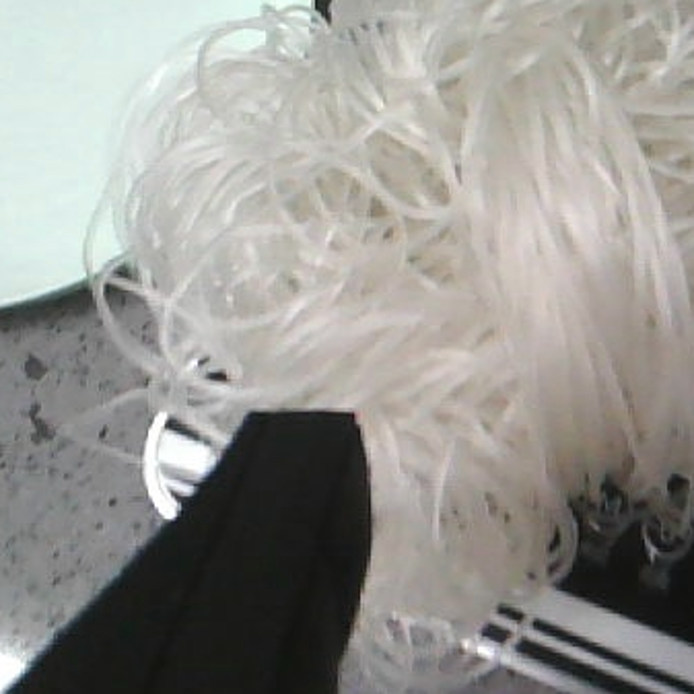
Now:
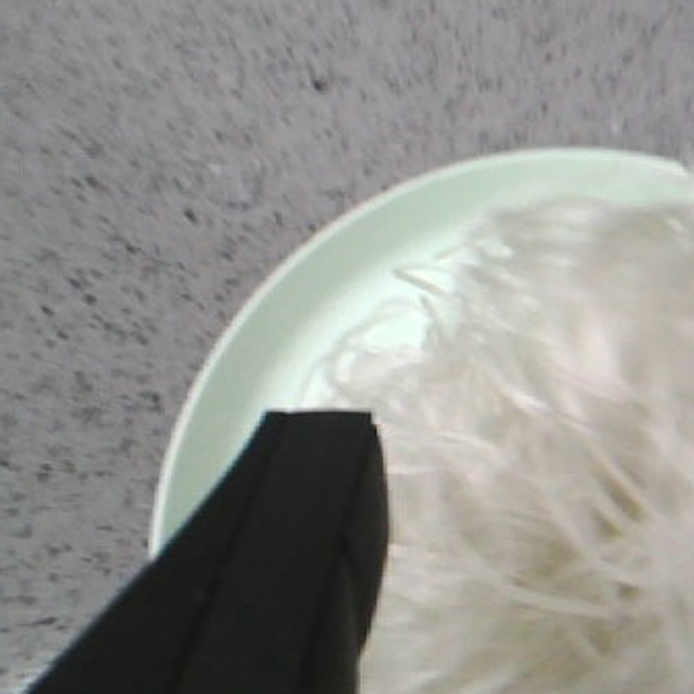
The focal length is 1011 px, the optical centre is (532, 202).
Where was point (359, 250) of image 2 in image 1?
out of view
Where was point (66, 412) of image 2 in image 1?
out of view
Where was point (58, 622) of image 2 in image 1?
out of view
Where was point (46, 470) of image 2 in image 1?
out of view
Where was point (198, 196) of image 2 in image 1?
out of view
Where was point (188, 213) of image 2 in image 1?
out of view
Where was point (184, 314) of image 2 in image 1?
out of view
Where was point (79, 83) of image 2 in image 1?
out of view
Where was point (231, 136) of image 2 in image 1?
out of view
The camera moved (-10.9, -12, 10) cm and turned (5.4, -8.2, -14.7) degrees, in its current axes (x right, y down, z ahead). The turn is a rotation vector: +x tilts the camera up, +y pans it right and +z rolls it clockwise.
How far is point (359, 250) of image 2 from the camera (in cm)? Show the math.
In image 1: out of view, so can't triangulate
Estimated depth ≈ 26.1 cm
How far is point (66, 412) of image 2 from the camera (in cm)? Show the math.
In image 1: out of view, so can't triangulate
Estimated depth ≈ 25.4 cm
